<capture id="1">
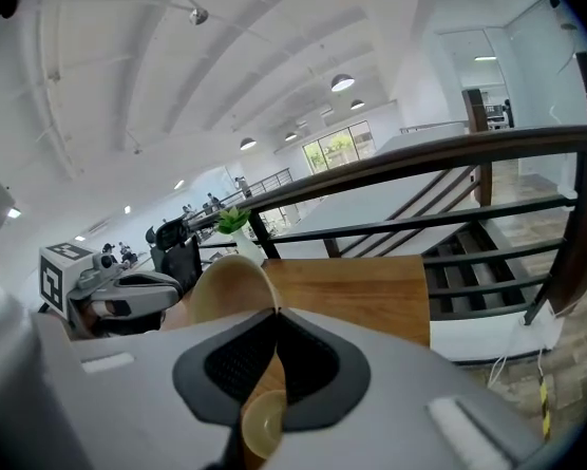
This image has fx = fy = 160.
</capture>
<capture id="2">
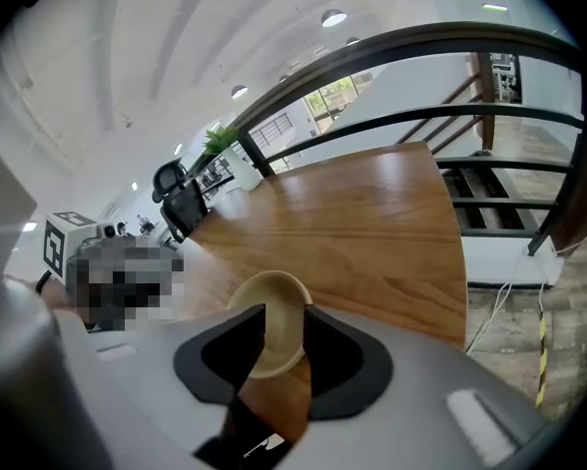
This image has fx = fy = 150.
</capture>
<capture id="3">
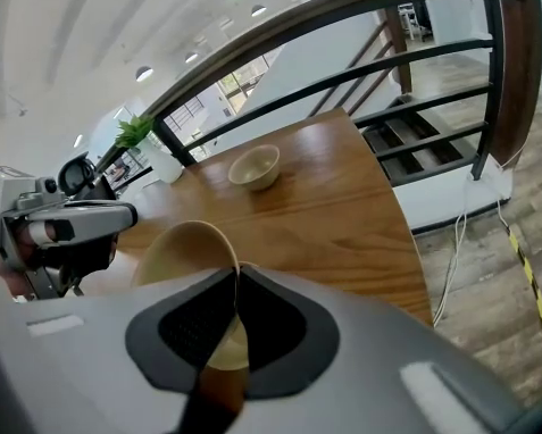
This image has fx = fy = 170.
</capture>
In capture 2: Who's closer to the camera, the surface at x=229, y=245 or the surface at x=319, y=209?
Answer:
The surface at x=319, y=209
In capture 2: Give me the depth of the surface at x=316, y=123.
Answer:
6.56 meters
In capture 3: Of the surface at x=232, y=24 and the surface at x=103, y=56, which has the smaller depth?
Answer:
The surface at x=103, y=56
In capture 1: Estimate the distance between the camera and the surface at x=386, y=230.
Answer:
0.54 meters
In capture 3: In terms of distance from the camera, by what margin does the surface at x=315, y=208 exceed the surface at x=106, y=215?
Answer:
0.16 meters
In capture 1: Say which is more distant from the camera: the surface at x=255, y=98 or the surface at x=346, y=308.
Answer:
The surface at x=255, y=98
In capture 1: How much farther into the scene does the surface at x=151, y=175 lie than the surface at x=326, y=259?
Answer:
3.14 meters
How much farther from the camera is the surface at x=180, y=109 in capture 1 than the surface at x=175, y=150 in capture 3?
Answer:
2.19 meters
